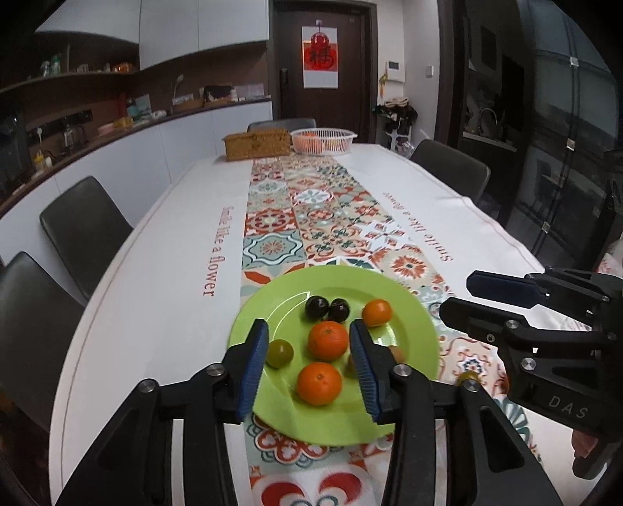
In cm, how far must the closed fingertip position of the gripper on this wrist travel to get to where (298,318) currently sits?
14.3

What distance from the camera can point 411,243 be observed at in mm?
393

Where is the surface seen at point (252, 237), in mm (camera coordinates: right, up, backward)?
(-101, 48, -416)

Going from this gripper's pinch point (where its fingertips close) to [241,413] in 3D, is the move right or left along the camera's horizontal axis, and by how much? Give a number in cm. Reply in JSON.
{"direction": "left", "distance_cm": 2.2}

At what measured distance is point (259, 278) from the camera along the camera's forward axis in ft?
1.096

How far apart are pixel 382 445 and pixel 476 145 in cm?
240.7

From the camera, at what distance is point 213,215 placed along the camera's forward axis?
1.609 ft

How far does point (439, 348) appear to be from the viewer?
0.233 meters

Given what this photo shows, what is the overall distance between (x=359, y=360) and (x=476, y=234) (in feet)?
1.580

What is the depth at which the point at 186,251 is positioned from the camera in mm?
392

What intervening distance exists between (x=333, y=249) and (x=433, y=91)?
1.911 meters

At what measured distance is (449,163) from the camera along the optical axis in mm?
638

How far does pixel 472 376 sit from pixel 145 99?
250.8cm

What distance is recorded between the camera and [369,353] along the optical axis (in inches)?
3.67

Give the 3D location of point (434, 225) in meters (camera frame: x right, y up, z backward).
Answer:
(0.259, 0.080, -0.441)

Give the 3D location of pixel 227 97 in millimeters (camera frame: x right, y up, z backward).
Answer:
(-648, 1337, -1491)

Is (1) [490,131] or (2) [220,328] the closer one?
(2) [220,328]

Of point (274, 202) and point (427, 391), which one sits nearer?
point (427, 391)

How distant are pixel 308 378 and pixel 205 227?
1.243 feet

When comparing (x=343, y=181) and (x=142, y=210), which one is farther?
(x=142, y=210)

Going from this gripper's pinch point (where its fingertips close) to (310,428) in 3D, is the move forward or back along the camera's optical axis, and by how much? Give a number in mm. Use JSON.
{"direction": "forward", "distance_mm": 34}

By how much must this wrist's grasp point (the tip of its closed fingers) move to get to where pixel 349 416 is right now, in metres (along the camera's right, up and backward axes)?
(0.035, -0.097, -0.045)

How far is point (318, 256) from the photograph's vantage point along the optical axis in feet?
1.200

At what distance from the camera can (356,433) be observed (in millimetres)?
159

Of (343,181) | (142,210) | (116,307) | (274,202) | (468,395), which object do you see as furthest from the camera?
(142,210)

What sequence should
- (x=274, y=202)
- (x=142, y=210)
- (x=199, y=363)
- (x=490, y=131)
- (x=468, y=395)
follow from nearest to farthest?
(x=468, y=395) < (x=199, y=363) < (x=274, y=202) < (x=142, y=210) < (x=490, y=131)

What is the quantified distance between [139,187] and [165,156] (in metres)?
0.528
